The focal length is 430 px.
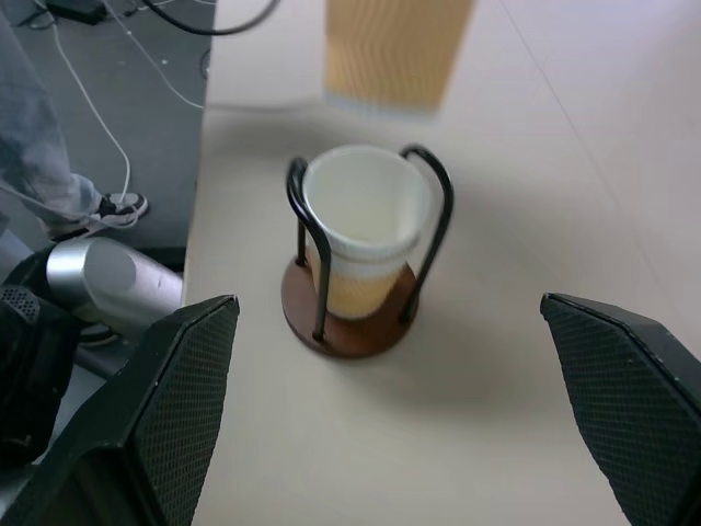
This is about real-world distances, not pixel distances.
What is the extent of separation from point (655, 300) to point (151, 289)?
0.492 m

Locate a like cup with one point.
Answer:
(366, 229)

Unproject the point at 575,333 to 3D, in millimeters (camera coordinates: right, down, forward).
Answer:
(47, 15, 88)

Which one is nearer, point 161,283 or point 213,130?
point 213,130

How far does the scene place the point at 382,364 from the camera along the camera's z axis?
30.0 centimetres

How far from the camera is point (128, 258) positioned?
1.552 feet

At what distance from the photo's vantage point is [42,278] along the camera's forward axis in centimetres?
41.9

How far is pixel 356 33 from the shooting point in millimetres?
220

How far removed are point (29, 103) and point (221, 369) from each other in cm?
100.8

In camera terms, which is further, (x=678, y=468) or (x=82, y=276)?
(x=82, y=276)

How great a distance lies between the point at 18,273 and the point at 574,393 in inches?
19.73

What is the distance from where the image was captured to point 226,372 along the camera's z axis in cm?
9.4

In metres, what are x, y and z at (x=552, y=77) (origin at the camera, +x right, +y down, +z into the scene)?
(0.240, -0.214, 0.496)

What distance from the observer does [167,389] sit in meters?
0.065

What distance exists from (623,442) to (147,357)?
0.080 m

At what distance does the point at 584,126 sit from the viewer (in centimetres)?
45.5

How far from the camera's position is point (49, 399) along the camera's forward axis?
368 millimetres

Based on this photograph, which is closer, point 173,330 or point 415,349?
point 173,330
